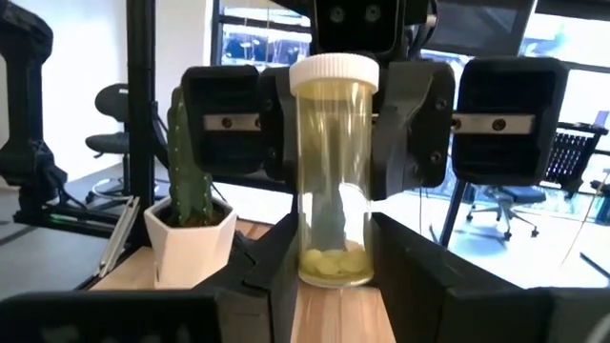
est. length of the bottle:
6.8cm
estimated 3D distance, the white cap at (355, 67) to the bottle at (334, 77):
0.7cm
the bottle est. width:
2.2cm
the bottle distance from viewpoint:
9.0cm
